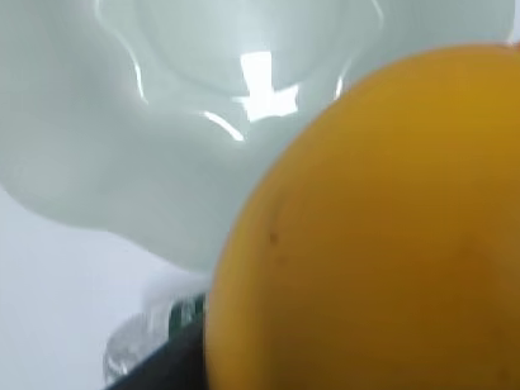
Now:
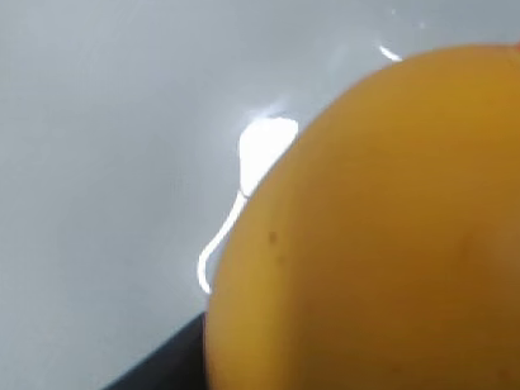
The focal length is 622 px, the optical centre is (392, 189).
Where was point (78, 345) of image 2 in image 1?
[23, 41]
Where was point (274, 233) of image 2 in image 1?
moved
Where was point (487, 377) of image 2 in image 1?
moved
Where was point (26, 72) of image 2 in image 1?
out of view
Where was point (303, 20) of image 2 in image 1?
out of view
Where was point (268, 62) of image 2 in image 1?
out of view
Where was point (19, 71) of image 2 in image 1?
out of view
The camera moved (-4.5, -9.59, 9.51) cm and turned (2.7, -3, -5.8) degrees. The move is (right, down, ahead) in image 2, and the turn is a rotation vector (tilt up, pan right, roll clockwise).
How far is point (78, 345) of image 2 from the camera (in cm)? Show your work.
In image 1: (23, 41)
Lens distortion: small
Corrected for the turn = (23, 41) rotated by (-2.7, 3, 5.8) degrees = (84, 42)
Parallax in y = 42 − 345 = -303 px
Pixels from centre = 42 − 189 = -147 px
Depth = (focal length × move down − pixels from centre × move ahead) / parallax = (622 × (-9.59) − (-147) × 9.51) / (-303) = (-5964.98 − (-1397.97)) / (-303) = -4567.01 / (-303) = 15.1 cm
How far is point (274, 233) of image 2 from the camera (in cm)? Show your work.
In image 1: it moved, so can't triangulate
Depth ≈ 8.2 cm
